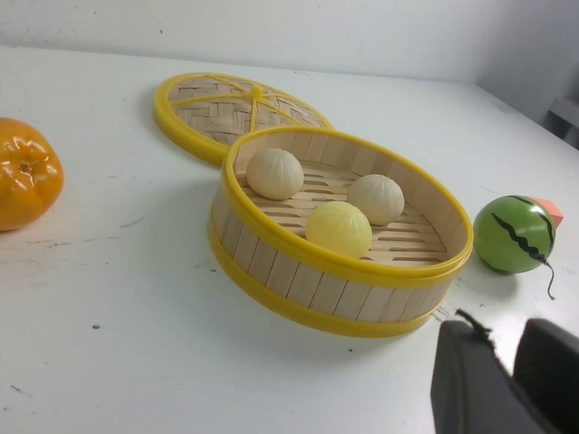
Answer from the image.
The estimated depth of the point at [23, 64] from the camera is 62.2 centimetres.
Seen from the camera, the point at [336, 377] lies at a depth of 37.8 centimetres.
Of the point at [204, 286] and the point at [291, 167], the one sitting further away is the point at [291, 167].
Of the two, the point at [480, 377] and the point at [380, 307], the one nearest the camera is the point at [480, 377].
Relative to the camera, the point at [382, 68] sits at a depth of 98.4 centimetres.
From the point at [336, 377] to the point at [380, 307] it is 6.2 centimetres.
